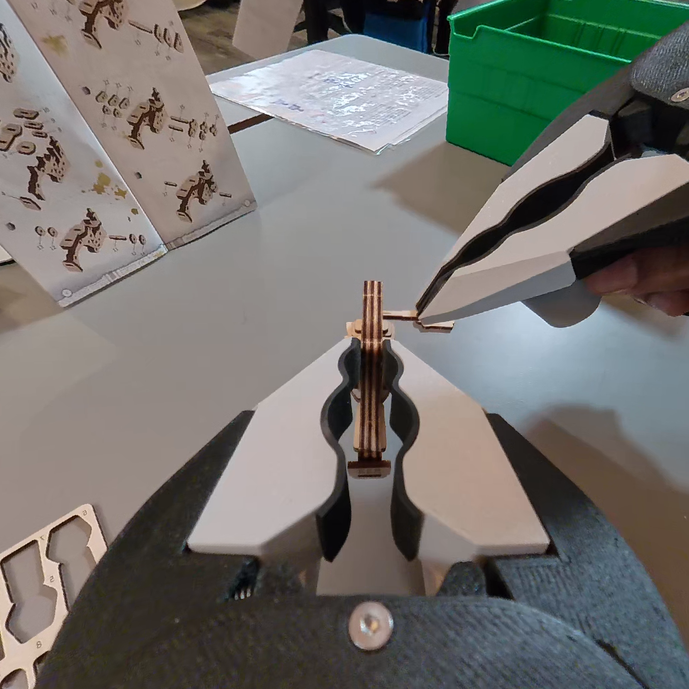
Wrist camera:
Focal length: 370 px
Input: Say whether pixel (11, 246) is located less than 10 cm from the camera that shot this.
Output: No.
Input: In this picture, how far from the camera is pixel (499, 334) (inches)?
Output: Approximately 9.7 in.
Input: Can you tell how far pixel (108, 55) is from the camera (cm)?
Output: Approximately 27.0 cm.
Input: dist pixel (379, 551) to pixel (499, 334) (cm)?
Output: Approximately 16.2 cm.
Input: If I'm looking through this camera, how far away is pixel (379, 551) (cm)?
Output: Approximately 16.5 cm.
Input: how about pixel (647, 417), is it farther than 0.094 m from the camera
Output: Yes.
